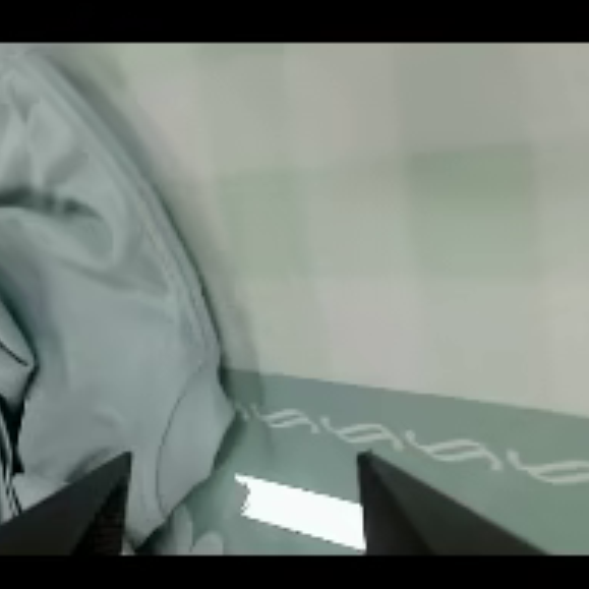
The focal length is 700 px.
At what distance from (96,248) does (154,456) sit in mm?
103

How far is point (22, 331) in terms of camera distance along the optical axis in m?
0.375

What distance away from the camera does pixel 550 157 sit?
0.197m

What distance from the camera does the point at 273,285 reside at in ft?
0.868

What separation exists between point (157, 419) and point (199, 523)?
0.053m

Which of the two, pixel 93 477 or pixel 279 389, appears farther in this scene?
pixel 279 389

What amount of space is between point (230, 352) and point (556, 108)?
152 mm

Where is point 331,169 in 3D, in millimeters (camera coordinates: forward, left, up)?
(237, -12, 41)

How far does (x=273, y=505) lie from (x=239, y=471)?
2.1 cm

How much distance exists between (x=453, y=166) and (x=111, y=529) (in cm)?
14.0

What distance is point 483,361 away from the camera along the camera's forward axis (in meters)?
0.222

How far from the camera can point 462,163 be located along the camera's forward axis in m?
0.211

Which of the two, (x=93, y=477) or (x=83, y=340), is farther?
(x=83, y=340)

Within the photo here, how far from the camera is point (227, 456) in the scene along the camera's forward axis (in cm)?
30.5

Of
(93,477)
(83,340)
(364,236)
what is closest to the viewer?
(93,477)

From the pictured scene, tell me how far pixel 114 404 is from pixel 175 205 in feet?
0.373

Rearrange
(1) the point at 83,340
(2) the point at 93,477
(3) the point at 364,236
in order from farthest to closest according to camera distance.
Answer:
(1) the point at 83,340, (3) the point at 364,236, (2) the point at 93,477

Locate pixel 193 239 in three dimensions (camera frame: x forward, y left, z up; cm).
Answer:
(28.2, 4.1, 2.2)

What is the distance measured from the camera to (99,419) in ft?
1.136

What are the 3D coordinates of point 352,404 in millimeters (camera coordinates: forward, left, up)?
(257, -21, -40)

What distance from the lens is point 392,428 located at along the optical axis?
0.249 m

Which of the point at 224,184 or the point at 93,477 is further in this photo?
the point at 224,184

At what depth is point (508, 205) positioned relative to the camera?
0.678ft
